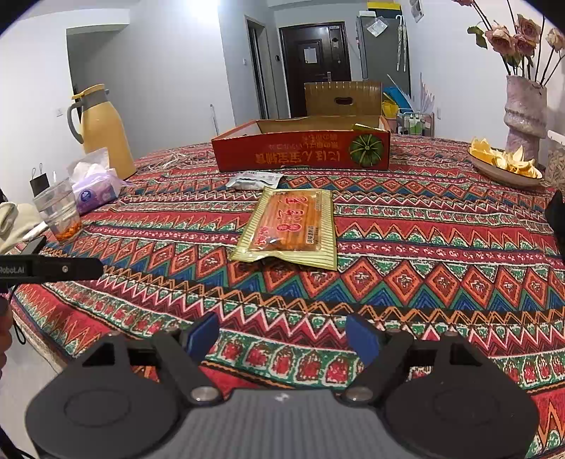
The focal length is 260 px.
- distance camera the spot at (216, 51)
I need it in feet.
- 7.1 feet.
- Checking: how far is the spot at (247, 347) from my camera right now? I need it in feet.
- 0.6 feet.
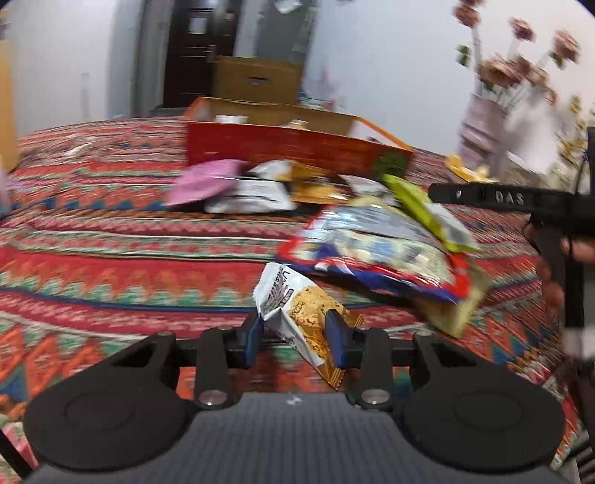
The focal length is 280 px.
- distance camera the spot at (92, 222)
I need it in feet.
- 0.7 feet.
- Checking: how far is the spot at (92, 89) from my camera right now? I need it in feet.
- 5.7 feet.
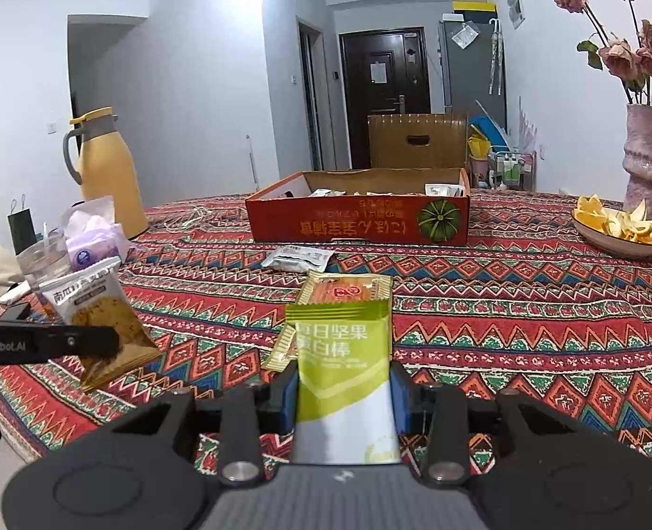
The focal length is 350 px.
- distance camera the spot at (354, 75)
I need it in feet.
- 14.4 feet.
- Checking: how far is the spot at (475, 276) from my camera right now? I need it in feet.
- 1.2 feet.
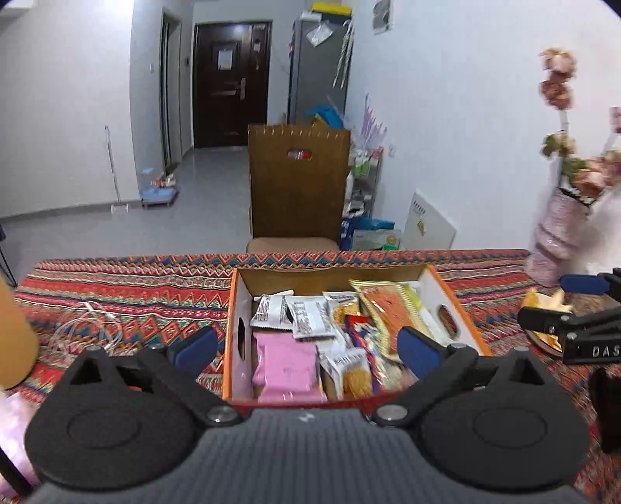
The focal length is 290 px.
- distance camera the spot at (328, 88)
I need it in feet.
- 8.2 feet.
- Checking: how far is the spot at (451, 310) from my camera right now? I need it in feet.
- 1.3 feet.
